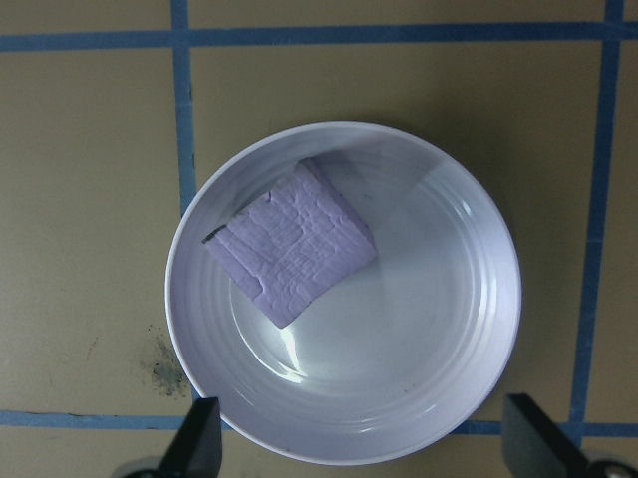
How far into the scene is the spot at pixel x=593, y=347, counting from the camera (cm)? No need to be exact. Tell me briefly.
Answer: 28 cm.
Determine whether the small light purple foam block or the spot at pixel x=23, y=21 is closer to the camera. Tell me briefly. It may not be in the frame, in which case answer 'not visible'.
Answer: It's the small light purple foam block.
The spot at pixel x=72, y=66 is how far from the spot at pixel x=561, y=260 (cm)? No need to be exact. Tell me briefly.
Answer: About 31 cm apart.
Point to the round pale lavender plastic plate, then give the depth in cm. It may not be in the frame, in which case answer 'not visible'.
Answer: x=470, y=329, 27 cm
